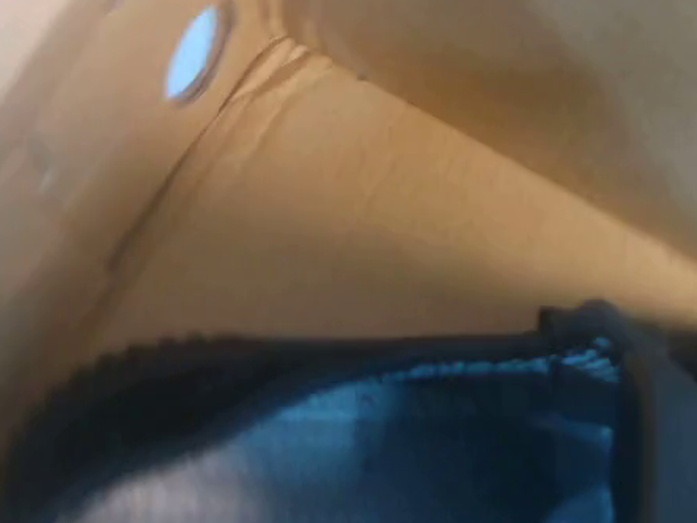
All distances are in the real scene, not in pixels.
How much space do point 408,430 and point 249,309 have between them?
0.056 metres

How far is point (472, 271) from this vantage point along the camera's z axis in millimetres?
263

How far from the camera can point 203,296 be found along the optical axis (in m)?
0.256

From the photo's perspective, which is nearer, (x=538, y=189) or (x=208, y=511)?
(x=208, y=511)

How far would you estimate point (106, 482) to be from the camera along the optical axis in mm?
225

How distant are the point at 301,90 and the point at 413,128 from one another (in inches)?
1.34

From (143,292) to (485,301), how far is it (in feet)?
0.303

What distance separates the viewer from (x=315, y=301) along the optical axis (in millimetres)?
258

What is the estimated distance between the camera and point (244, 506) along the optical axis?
0.224 metres

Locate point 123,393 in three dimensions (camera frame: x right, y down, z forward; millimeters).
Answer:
(-56, 33, 239)

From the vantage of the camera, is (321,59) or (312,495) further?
(321,59)

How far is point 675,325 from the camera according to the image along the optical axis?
0.856 feet

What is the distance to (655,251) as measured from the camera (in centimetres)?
26.9

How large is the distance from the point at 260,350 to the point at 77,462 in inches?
2.05

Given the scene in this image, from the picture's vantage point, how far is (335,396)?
232 mm

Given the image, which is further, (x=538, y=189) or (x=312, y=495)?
(x=538, y=189)

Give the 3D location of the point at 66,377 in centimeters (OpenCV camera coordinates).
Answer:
(-7.0, 2.9, 24.2)

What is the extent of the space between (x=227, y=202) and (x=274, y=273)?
2.4 cm

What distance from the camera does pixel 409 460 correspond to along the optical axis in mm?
230

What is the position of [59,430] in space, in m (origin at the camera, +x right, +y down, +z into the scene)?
(-0.070, 0.041, 0.235)

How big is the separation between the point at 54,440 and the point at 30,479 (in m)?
0.010
